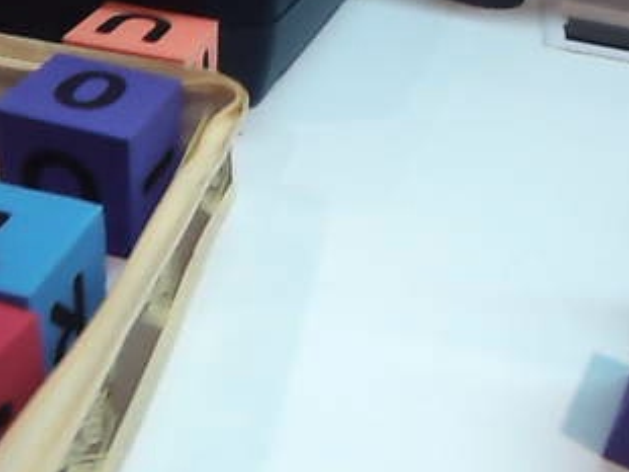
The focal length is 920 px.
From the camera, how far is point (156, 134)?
about 341 millimeters
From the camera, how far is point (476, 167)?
about 449 millimeters
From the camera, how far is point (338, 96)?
about 496 millimeters
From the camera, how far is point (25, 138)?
about 327 millimeters
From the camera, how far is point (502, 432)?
about 294 millimeters
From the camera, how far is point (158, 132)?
about 343 millimeters
